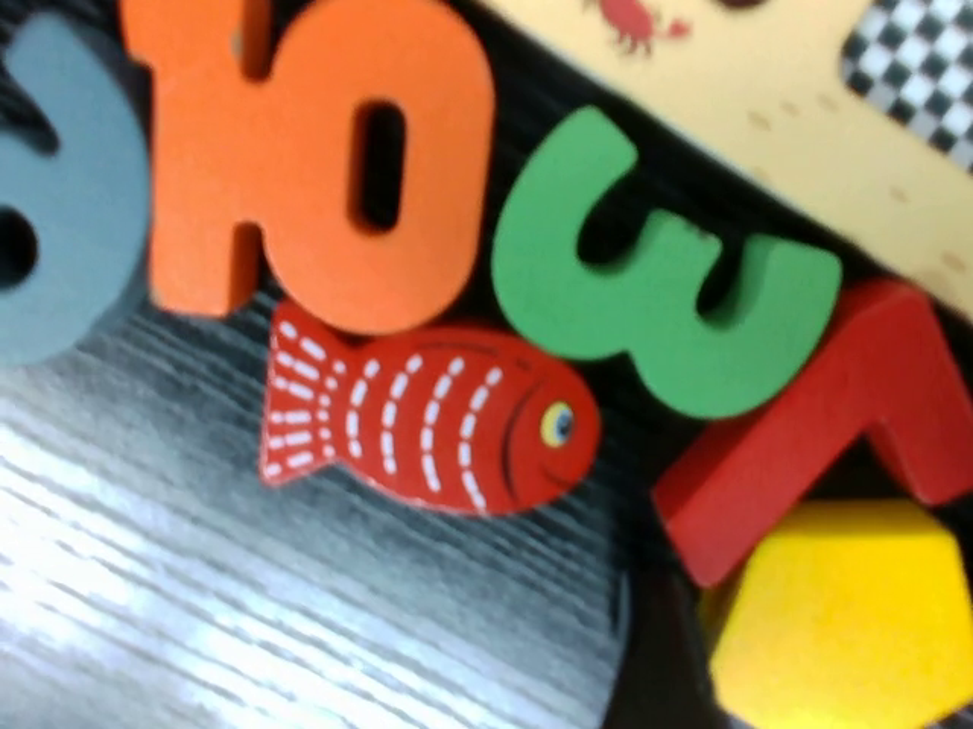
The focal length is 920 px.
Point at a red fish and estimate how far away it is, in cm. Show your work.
Location: (427, 418)
Edge pixels: (267, 391), (599, 439)
Size in the image = √((599 - 267)² + (439 - 391)²) = 335 px
Actual size ≈ 4.1 cm
Depth = focal length · actual size / size in the image = 920 · 4.1 / 335 = 11.3 cm
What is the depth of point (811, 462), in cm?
11.3
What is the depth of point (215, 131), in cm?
10.3
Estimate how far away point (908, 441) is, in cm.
11.4
